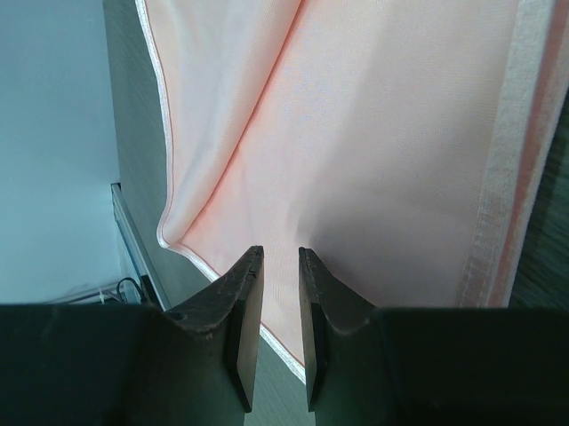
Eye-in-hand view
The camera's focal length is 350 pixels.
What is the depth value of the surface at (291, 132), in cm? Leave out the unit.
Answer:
14.5
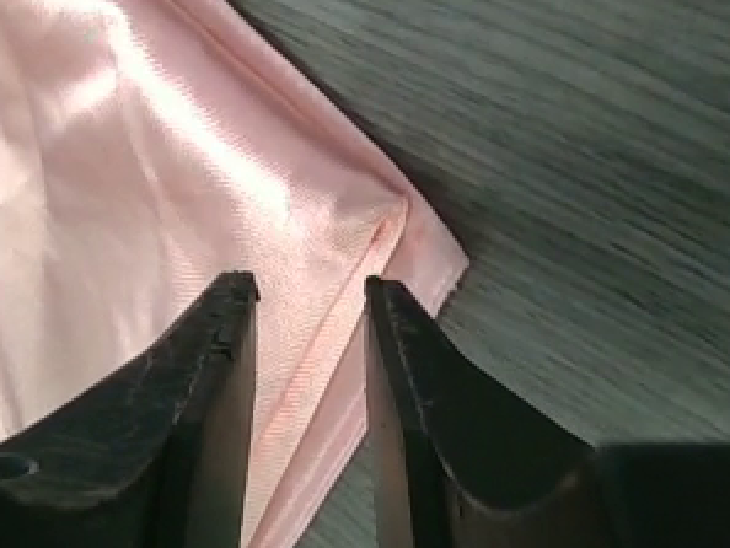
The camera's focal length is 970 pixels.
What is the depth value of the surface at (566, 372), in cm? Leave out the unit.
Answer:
16.1
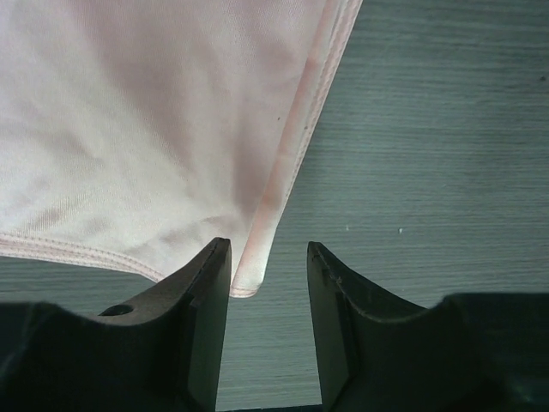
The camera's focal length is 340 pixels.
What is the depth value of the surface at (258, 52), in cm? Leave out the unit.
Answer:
15.1
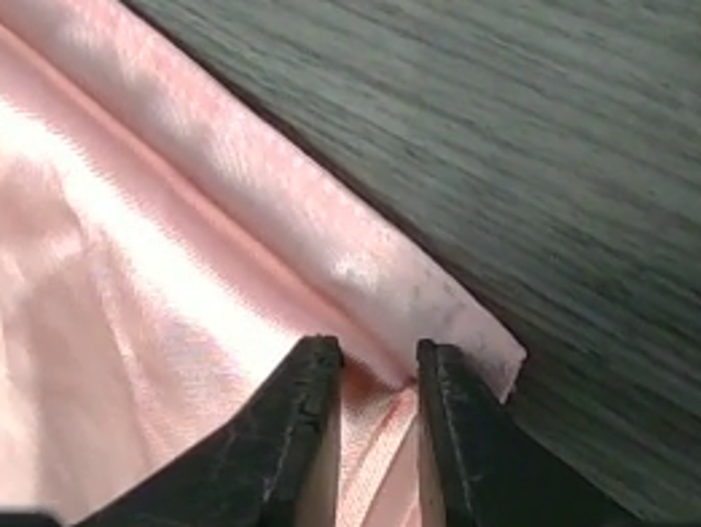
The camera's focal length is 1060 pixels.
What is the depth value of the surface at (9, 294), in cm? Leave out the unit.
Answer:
22.6
